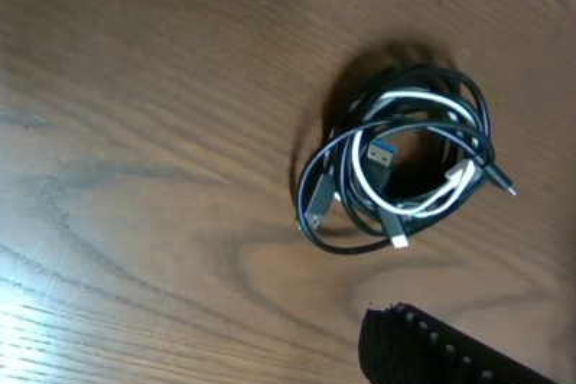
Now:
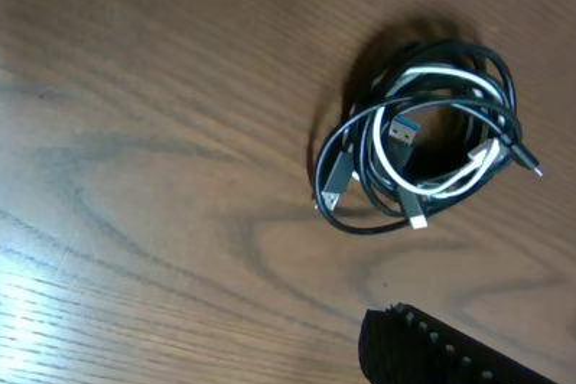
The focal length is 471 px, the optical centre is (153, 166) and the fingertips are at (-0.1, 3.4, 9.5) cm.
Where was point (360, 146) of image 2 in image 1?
[340, 168]
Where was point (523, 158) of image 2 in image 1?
[497, 178]
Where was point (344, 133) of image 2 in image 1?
[324, 156]
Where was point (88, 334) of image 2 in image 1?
[77, 359]
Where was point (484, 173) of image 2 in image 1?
[461, 193]
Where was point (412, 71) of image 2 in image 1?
[388, 95]
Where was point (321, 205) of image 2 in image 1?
[304, 226]
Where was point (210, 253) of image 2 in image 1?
[196, 276]
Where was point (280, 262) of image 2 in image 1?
[267, 283]
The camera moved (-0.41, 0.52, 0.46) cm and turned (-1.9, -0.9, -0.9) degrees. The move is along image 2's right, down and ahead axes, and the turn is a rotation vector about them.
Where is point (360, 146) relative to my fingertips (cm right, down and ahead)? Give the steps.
Match in image 1: (340, 168)
Lens distortion: small
Corrected for the turn = (340, 168) rotated by (1.9, 0.9, 0.9) degrees = (349, 155)
Shift in x = 349 − 360 = -11 px
Pixels from centre = 349 − 153 = 196 px
Depth = (focal length × move right − pixels from centre × move ahead) / shift = (471 × (-0.41) − 196 × 0.46) / (-11) = (-193.11 − 90.16) / (-11) = -283.27 / (-11) = 25.8 cm
Right of the camera = (x − centre x) × depth / focal length = (360 − 153) × 25.8 / 471 = 11.3 cm
Down from the camera = (y − centre y) × depth / focal length = (146 − 166) × 25.8 / 471 = -1.1 cm
From the fingertips = (right, down, depth) − fingertips = (11.3, -1.1, 25.8) − (-0.1, 3.4, 9.5) = (11.4, -4.5, 16.3) cm
Between the fingers? no
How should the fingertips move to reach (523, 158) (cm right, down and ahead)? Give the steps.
Match in image 1: (497, 178)
Lens distortion: small
Corrected for the turn = (497, 178) rotated by (1.9, 0.9, 0.9) degrees = (508, 168)
Shift in x = 508 − 523 = -15 px
Pixels from centre = 508 − 153 = 355 px
Depth = (focal length × move right − pixels from centre × move ahead) / shift = (471 × (-0.41) − 355 × 0.46) / (-15) = (-193.11 − 163.3) / (-15) = -356.41 / (-15) = 23.8 cm
Right of the camera ≈ 19.0 cm
Down from the camera ≈ -0.5 cm
From the fingertips = (right, down, depth) − fingertips = (19.0, -0.5, 23.8) − (-0.1, 3.4, 9.5) = (19.1, -3.9, 14.3) cm
Between the fingers? no
